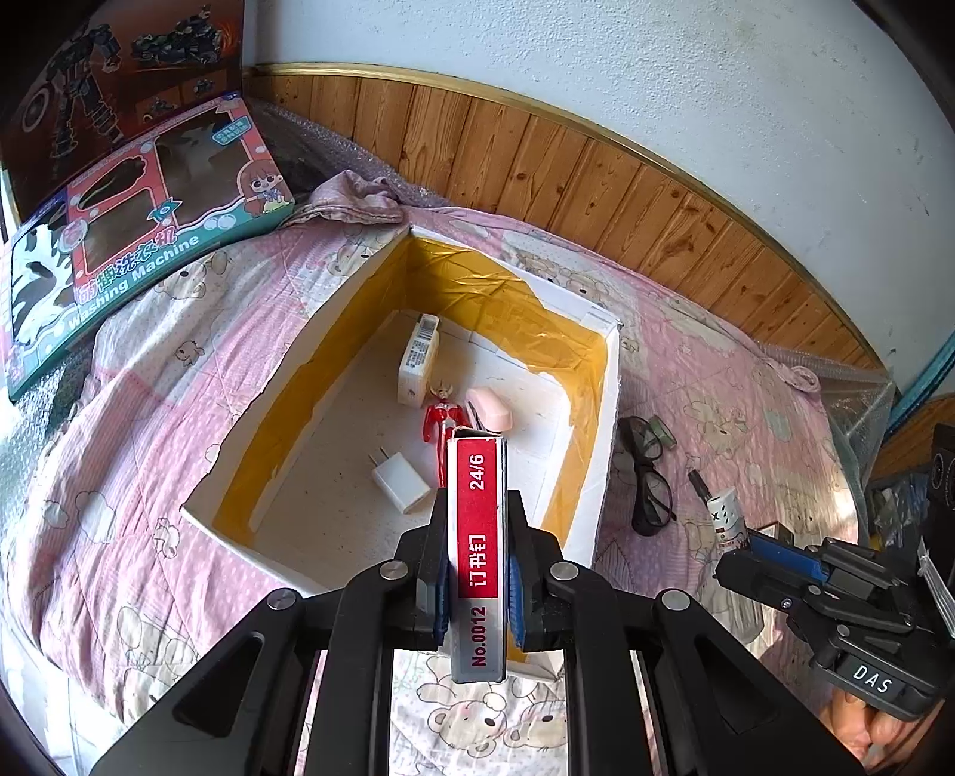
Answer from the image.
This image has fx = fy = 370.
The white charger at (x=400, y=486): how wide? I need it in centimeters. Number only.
3.2
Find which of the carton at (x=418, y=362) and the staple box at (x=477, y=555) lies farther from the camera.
carton
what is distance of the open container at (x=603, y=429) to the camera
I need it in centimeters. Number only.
26.3
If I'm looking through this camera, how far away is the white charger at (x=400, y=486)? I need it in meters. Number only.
0.289
